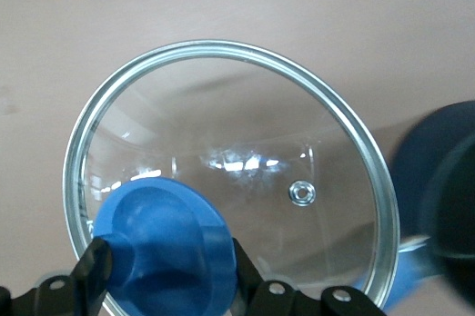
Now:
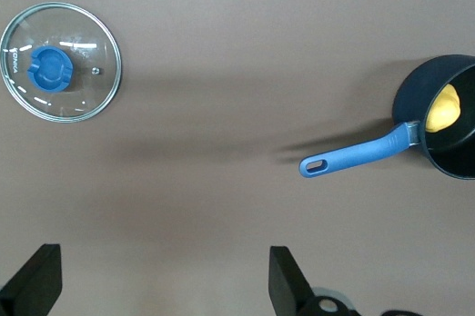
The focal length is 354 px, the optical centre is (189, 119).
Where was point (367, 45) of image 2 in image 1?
[310, 125]
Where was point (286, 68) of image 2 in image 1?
[199, 183]
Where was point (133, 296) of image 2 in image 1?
out of view
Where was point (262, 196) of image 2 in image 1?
out of view
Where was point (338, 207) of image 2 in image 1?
out of view
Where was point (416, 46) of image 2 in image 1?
[391, 108]
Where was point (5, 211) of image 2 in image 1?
out of view
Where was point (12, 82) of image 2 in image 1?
out of view
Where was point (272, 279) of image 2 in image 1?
on the gripper
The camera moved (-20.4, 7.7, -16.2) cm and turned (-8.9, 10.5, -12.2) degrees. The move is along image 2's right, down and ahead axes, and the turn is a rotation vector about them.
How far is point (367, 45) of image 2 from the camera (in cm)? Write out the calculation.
In image 1: (310, 125)
Lens distortion: small
With the camera's turn undone = (310, 125) rotated by (8.9, -10.5, 12.2) degrees = (244, 89)
Parallax in x = 244 - 367 = -123 px
Pixels from centre = 244 - 189 = 55 px
Depth = (focal length * move right - pixels from centre * move ahead) / parallax = (354 * (-20.4) - 55 * (-16.2)) / (-123) = (-7221.6 - (-891)) / (-123) = -6330.6 / (-123) = 51.5 cm
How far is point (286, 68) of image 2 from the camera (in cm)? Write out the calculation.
In image 1: (199, 183)
Lens distortion: small
With the camera's turn undone = (199, 183) rotated by (8.9, -10.5, 12.2) degrees = (126, 122)
Parallax in x = 126 - 286 = -160 px
Pixels from centre = 126 - 189 = -63 px
Depth = (focal length * move right - pixels from centre * move ahead) / parallax = (354 * (-20.4) - (-63) * (-16.2)) / (-160) = (-7221.6 - 1020.6) / (-160) = -8242.2 / (-160) = 51.5 cm
